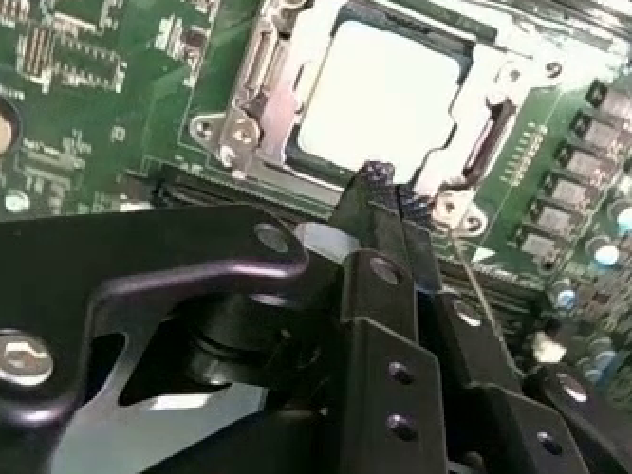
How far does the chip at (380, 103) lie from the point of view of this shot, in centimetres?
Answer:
22.8
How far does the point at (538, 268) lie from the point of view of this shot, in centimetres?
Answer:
26.2
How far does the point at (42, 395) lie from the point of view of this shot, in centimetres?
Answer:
6.9
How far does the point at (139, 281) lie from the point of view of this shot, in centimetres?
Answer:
9.1
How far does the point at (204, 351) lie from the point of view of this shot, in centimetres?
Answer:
10.8
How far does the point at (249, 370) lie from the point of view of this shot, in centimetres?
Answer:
11.0
